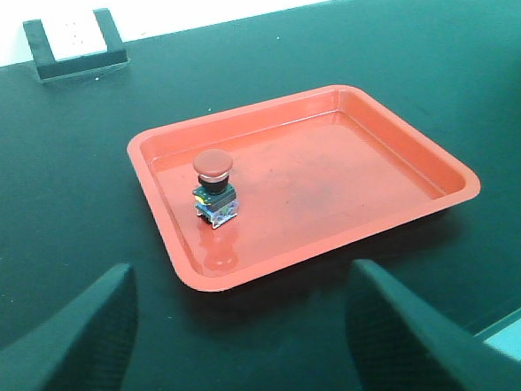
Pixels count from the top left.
Relative to the jaws, the side-to-side position of the tray is 4 inches right.
Only counting the approach direction, the tray is forward of the fingertip plane by 15 inches.
